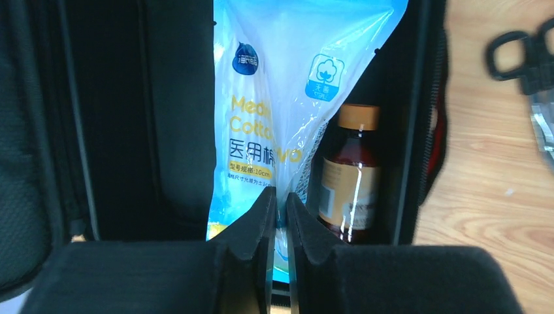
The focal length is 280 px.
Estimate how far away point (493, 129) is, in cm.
21.8
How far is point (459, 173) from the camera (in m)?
0.230
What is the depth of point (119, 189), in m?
0.229
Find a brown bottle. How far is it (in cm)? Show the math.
Location: (351, 169)
Edge pixels: (322, 170), (377, 176)
Size in the image = √((377 − 322)² + (176 − 170)²) = 55 px
Real size ≈ 3.9 cm
Distance from the camera = focal length × real size / size in the image = 280 × 3.9 / 55 = 19.9 cm
